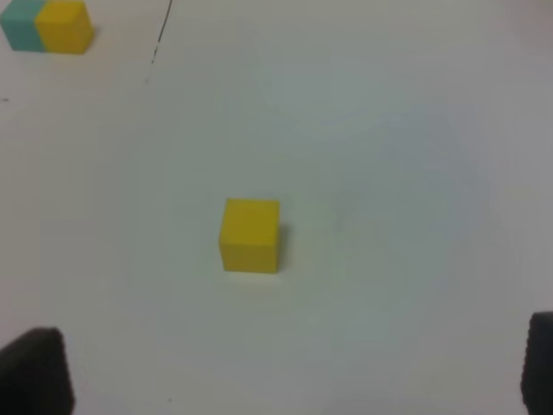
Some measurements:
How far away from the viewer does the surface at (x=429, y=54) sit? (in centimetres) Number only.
56.8
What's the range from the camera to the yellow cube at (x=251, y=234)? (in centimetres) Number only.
38.3
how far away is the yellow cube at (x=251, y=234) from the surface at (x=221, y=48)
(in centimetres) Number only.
27.0
